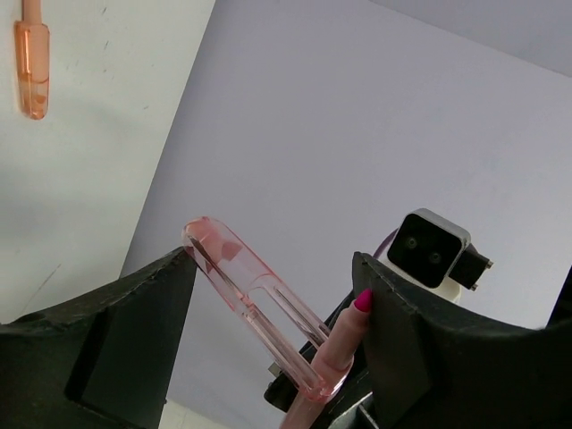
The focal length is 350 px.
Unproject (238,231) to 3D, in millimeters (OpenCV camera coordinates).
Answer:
(-99, 27, 729)

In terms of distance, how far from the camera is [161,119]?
2.031 ft

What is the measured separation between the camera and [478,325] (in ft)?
0.231

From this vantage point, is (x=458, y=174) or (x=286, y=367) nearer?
(x=286, y=367)

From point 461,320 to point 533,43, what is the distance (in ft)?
2.553

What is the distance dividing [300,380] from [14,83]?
34.8 centimetres

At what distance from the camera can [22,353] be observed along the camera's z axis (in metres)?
0.055

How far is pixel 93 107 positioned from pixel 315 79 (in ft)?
1.428

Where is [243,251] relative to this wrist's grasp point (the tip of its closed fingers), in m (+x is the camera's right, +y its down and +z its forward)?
(-0.012, -0.002, 0.001)

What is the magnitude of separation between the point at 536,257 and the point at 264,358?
0.604 meters

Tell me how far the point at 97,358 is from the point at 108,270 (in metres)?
0.629

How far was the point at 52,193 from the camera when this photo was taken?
0.406m

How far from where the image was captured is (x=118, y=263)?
2.190 ft

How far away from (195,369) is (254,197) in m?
0.387

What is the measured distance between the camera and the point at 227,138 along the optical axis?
0.717 m

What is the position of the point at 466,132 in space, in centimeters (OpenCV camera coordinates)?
(36.7, -17.3, 70.8)

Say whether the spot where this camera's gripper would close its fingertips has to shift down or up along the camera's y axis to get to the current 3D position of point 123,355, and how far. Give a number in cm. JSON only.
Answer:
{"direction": "down", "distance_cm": 1.8}

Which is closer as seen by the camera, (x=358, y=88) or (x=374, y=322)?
(x=374, y=322)

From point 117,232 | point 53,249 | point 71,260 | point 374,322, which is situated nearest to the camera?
point 374,322

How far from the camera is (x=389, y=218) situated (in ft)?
2.366

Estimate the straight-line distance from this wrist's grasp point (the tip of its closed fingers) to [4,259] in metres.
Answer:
0.368

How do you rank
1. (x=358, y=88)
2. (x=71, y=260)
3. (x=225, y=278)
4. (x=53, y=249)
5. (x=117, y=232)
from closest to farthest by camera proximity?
(x=225, y=278) < (x=53, y=249) < (x=71, y=260) < (x=117, y=232) < (x=358, y=88)

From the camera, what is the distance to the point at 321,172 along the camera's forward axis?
71.9 centimetres

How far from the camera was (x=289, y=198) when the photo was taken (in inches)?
28.46

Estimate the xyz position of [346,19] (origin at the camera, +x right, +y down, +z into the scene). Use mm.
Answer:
(121, -400, 702)

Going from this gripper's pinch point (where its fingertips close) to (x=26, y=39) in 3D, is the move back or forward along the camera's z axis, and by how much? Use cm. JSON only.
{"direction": "forward", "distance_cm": 14.0}

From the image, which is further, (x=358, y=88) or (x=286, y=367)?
(x=358, y=88)
